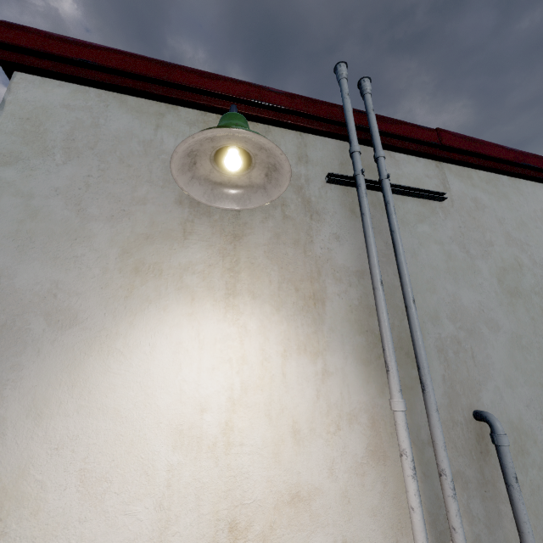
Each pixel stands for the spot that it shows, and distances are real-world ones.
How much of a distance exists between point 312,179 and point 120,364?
1541 millimetres

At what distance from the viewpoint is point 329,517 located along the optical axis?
1.20 meters

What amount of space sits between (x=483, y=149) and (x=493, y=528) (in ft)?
8.77

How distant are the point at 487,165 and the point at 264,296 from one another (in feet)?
7.79

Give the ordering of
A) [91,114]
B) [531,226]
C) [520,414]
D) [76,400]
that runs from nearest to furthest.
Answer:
[76,400], [91,114], [520,414], [531,226]

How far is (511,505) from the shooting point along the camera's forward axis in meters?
1.36

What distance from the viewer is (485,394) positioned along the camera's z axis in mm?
1637

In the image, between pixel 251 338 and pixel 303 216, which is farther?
pixel 303 216

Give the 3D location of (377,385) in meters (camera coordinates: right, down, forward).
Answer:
(0.57, 0.62, 1.47)

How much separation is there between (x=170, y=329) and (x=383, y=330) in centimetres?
110

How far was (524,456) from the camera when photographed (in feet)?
5.14

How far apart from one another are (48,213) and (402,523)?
224 cm

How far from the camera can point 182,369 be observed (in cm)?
124

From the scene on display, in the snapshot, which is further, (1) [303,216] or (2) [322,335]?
(1) [303,216]

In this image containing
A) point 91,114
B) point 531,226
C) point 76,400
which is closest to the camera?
point 76,400

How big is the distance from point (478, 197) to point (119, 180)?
2682 millimetres

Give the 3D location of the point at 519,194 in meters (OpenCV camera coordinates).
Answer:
(2.24, -0.69, 2.45)

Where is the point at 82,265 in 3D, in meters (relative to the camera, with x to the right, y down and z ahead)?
(-0.89, -0.03, 1.28)

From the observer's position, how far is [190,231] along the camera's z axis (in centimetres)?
148

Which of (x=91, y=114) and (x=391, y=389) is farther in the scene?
(x=91, y=114)

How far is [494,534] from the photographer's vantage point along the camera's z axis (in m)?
1.37

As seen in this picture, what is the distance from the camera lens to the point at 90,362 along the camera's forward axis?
45.5 inches

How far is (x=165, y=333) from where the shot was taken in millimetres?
1273
